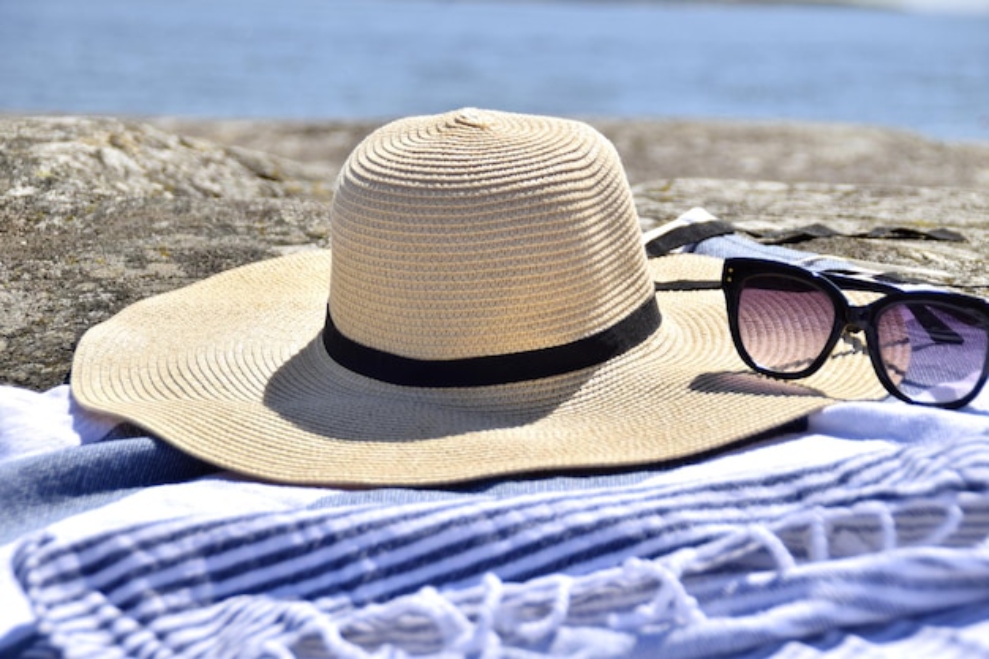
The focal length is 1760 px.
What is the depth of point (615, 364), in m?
0.97
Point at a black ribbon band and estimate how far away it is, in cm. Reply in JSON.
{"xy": [493, 364], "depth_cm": 96.0}
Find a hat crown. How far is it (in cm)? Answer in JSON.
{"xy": [484, 236], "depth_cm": 94.6}
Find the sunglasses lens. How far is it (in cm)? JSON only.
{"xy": [932, 350], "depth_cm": 91.9}
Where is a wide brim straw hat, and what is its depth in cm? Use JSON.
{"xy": [451, 331], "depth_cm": 96.3}
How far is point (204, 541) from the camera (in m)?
0.80
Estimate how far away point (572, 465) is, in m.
0.88
